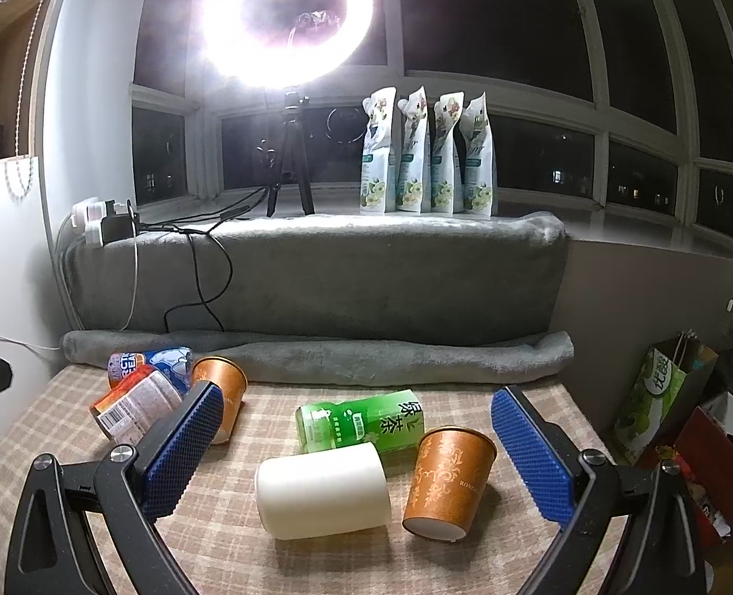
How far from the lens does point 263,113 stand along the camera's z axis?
0.996 m

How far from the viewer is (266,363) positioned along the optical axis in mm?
396

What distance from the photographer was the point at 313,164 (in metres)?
1.086

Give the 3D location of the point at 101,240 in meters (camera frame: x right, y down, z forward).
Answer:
(-0.416, -0.090, 0.379)

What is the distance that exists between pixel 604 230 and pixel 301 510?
25.69 inches

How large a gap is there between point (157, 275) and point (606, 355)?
0.744 m

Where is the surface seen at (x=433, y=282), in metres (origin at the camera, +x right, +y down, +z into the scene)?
(0.084, -0.019, 0.404)

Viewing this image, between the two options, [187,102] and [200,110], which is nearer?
[187,102]

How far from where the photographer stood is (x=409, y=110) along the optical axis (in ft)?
1.675

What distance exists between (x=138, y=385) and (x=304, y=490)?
0.209 meters

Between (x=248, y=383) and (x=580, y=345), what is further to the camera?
(x=580, y=345)

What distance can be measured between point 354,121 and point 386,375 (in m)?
0.953

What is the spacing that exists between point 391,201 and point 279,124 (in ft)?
0.748

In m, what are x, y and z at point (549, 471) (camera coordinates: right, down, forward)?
(0.050, 0.047, 0.068)

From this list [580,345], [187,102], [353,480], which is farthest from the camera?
[187,102]

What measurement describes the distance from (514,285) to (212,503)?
43.5 cm

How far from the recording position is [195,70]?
0.835 m

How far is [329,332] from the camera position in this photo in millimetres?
432

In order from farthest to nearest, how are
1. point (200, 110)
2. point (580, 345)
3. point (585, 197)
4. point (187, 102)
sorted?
point (585, 197)
point (200, 110)
point (187, 102)
point (580, 345)

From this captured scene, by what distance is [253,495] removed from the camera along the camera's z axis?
0.811 ft

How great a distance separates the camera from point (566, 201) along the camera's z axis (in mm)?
1087

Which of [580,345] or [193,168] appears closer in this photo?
[580,345]

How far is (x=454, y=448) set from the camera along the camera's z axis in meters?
0.231
